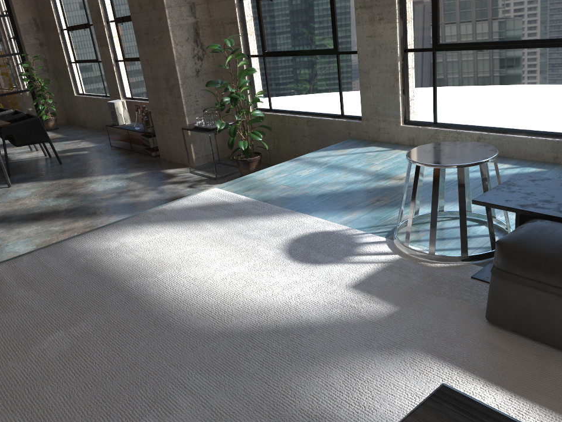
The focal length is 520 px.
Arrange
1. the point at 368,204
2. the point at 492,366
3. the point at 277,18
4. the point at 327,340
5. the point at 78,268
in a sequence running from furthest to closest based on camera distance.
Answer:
the point at 277,18 → the point at 368,204 → the point at 78,268 → the point at 327,340 → the point at 492,366

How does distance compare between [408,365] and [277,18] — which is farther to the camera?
[277,18]

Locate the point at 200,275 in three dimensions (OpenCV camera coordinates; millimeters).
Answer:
(-428, 340, 2777)

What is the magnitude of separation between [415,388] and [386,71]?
3.45m

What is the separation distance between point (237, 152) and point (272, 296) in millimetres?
4585

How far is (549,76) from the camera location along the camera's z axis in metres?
3.70

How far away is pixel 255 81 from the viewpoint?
6239 millimetres

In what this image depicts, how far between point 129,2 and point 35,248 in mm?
3534

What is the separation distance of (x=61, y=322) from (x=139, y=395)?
0.78m

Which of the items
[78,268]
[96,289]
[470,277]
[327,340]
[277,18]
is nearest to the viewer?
[327,340]

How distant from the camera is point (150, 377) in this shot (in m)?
2.01

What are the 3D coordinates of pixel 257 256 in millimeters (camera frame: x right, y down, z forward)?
(-133, 254, 2906)

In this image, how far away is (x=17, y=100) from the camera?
11168 mm

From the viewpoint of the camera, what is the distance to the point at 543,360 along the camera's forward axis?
183cm

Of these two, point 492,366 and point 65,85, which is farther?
point 65,85

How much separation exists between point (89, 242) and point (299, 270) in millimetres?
1544

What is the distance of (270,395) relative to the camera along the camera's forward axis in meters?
1.83

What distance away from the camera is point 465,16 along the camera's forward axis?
158 inches

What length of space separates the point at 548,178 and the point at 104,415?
2122mm

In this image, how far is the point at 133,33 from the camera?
26.8 ft

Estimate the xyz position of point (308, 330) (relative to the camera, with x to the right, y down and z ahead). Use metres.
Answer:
(0.11, 0.50, 2.18)

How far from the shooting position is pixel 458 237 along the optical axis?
2.84m

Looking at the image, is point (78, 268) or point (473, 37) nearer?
point (78, 268)
